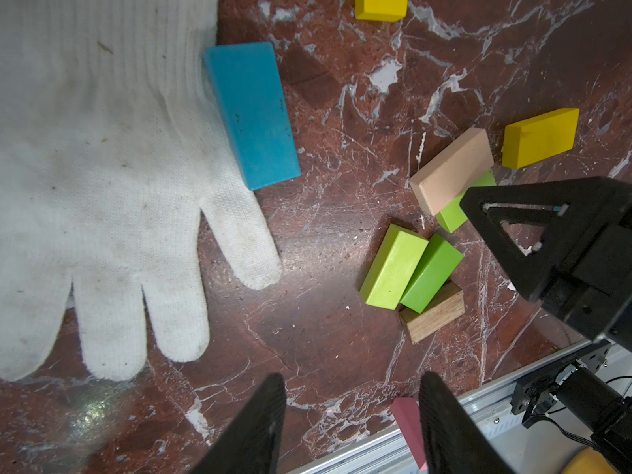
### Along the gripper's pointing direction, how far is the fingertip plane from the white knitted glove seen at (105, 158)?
62 millimeters.

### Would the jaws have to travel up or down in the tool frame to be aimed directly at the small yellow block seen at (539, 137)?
Up.

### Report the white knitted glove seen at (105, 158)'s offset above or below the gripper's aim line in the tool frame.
Up: 62 millimeters.

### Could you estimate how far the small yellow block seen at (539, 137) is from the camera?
204 millimeters.

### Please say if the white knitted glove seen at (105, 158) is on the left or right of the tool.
Left.

